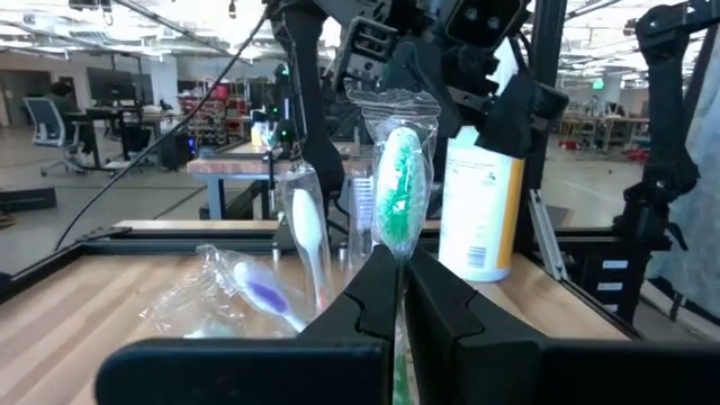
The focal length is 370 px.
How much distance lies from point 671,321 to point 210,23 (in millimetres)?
5426

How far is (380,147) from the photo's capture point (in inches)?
4.43

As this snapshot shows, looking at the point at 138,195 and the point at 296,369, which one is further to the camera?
the point at 138,195

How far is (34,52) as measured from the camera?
4398 millimetres

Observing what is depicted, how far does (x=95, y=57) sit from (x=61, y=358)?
5.65 m

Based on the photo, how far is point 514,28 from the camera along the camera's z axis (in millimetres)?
279

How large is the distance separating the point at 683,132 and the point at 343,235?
23.10 inches

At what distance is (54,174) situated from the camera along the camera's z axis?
4.41 metres

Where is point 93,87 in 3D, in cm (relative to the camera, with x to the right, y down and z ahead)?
(-328.1, -144.7, 440.5)

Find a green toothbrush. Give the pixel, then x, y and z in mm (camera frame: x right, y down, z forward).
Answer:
(396,194), at (10, -3, 105)

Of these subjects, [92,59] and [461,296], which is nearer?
[461,296]

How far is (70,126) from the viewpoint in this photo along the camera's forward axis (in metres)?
4.23

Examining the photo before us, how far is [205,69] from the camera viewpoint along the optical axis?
15.900 ft

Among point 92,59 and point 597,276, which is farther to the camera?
point 92,59

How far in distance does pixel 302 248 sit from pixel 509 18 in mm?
229

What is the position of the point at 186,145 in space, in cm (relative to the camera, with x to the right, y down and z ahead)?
(-244.0, -82.9, 502.3)

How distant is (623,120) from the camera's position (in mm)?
4860

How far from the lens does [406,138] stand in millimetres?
111
